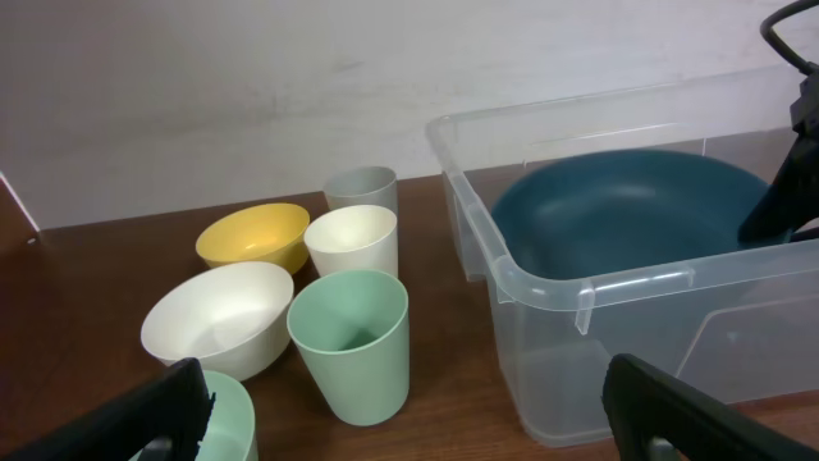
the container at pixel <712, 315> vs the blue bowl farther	blue bowl
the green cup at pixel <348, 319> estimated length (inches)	3.8
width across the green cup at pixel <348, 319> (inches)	2.5
